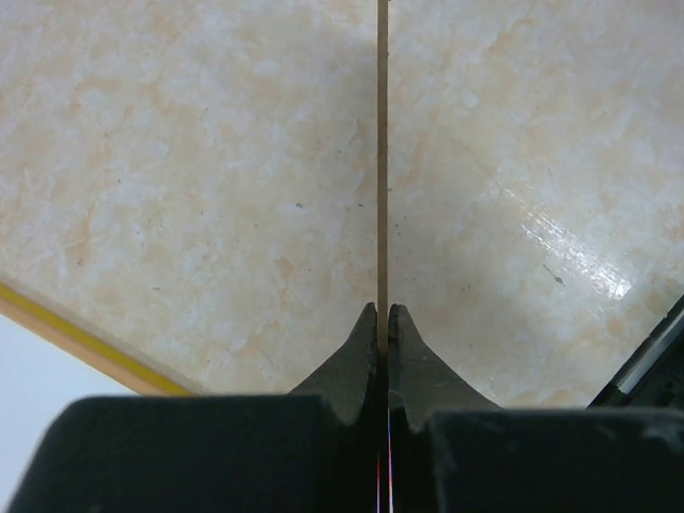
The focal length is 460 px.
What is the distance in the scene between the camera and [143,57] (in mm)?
463

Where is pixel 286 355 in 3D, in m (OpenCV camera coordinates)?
(-0.048, 0.089, 0.422)

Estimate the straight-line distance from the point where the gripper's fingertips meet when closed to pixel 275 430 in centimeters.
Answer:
11.7

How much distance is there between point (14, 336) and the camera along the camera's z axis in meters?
0.476

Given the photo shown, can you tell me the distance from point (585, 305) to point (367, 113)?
25.2 centimetres

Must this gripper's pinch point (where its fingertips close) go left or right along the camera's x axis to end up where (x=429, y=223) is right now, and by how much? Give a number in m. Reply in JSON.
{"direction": "right", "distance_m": 0.062}

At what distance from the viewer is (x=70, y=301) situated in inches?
18.44

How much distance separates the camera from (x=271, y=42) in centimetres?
43.6

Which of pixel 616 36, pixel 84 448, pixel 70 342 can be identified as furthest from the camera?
pixel 70 342

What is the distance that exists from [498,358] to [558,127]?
0.672 feet

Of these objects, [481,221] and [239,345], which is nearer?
[481,221]

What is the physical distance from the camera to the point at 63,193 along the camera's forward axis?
475mm

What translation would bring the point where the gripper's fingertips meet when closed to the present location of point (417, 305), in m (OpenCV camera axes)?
(0.051, 0.023, 0.251)

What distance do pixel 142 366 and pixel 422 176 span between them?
31.2 centimetres

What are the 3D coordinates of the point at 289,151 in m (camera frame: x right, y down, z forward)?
(-0.047, -0.096, 0.429)

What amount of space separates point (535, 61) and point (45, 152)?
474 millimetres

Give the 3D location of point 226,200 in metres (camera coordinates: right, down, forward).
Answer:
(-0.106, -0.052, 0.440)

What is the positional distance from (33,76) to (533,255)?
0.513 metres

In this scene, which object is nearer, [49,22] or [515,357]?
[515,357]

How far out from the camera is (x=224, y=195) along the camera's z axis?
1.443ft

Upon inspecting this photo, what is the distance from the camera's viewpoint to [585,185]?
1.224ft

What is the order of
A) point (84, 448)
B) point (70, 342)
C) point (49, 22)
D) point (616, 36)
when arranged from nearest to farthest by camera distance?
1. point (84, 448)
2. point (616, 36)
3. point (70, 342)
4. point (49, 22)

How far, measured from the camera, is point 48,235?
0.476 meters

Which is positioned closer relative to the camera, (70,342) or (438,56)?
(438,56)

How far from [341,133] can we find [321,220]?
0.081 m

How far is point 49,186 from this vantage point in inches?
18.82

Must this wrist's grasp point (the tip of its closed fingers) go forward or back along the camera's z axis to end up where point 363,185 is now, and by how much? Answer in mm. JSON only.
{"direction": "forward", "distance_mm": 264}
